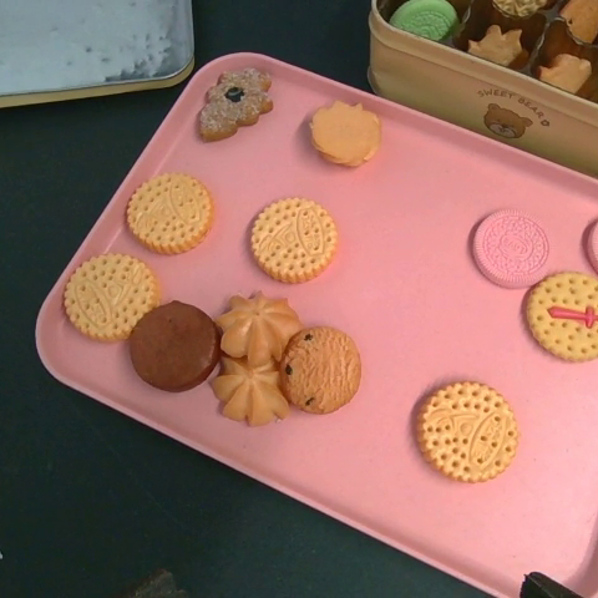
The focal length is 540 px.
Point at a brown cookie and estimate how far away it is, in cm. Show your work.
Position in the image: (173, 343)
Edge pixels: (150, 384), (199, 310)
Size in the image = sqrt((199 - 150)^2 + (384 - 310)^2) = 89 px
Physical size ≈ 4.2 cm
Distance from the camera = focal length * physical size / size in the image = 540 * 4.2 / 89 = 25.5 cm
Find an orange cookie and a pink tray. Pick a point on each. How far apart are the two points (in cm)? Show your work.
Orange cookie: pixel (466, 420), depth ≈ 26.0 cm
Pink tray: pixel (434, 323), depth ≈ 28.6 cm
Offset in the image plane ≈ 4.7 cm
Depth offset = 28.6 - 26.0 = 2.6 cm
Distance = sqrt(offset in the image plane^2 + depth offset^2) = sqrt(4.7^2 + 2.6^2) = 5.4 cm
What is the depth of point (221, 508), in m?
0.260
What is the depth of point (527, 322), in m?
0.284
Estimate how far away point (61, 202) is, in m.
0.313
